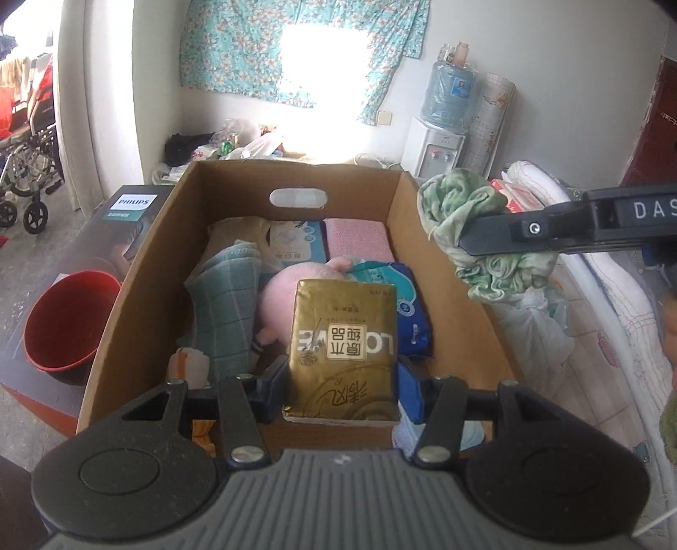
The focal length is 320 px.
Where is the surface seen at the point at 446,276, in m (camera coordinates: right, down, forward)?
(0.099, -0.010, 0.291)

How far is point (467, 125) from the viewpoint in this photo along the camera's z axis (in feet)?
5.351

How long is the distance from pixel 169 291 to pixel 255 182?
0.621ft

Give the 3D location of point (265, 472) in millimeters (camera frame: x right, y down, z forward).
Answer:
(-15, 37, 53)

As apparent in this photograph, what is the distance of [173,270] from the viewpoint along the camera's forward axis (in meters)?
0.284

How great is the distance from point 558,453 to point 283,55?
1924mm

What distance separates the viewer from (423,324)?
1.001 ft

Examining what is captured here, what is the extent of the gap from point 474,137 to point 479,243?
191.2 centimetres

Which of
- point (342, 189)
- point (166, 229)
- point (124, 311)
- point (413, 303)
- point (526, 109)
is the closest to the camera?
point (124, 311)

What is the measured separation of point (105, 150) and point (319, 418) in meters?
1.638

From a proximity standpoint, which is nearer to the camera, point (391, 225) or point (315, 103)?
point (391, 225)

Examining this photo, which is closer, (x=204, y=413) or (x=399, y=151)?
(x=204, y=413)

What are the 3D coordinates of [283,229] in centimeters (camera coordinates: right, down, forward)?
(-8.0, -7.9, 41.7)

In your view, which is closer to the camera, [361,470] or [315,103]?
[361,470]

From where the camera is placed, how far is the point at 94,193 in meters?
1.143

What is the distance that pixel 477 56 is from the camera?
1.390 m

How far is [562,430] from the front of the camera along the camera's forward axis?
5.8 centimetres

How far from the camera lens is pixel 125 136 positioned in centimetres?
107.3

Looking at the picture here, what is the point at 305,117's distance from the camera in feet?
5.532

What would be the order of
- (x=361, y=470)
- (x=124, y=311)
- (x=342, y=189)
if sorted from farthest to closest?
(x=342, y=189) → (x=124, y=311) → (x=361, y=470)

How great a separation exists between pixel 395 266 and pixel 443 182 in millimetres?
192

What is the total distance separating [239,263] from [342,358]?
0.584ft

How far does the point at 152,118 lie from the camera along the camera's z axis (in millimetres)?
1196
